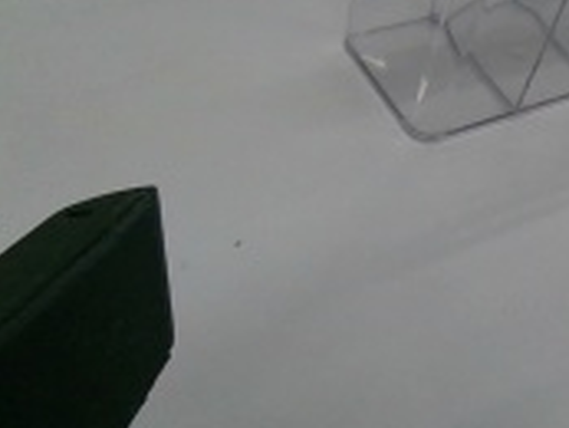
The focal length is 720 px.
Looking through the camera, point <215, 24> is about 27 cm away.
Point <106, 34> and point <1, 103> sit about 4 cm from each other.
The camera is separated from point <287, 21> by 28 cm.
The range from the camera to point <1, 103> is 24 cm.
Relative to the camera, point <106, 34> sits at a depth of 27 cm.
